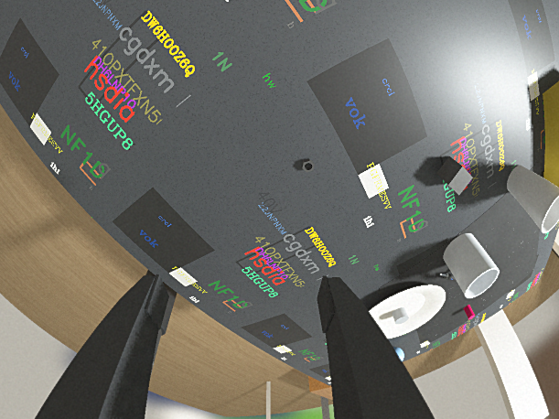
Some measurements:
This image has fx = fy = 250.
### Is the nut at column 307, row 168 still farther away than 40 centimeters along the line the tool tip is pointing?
No.

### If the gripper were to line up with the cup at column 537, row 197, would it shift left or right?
right

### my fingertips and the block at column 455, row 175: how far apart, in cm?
Approximately 29.8 centimeters.

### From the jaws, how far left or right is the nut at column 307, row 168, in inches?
I'd say 2.5 inches right.

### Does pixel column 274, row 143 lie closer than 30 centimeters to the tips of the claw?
Yes.

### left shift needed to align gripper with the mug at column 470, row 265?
No.

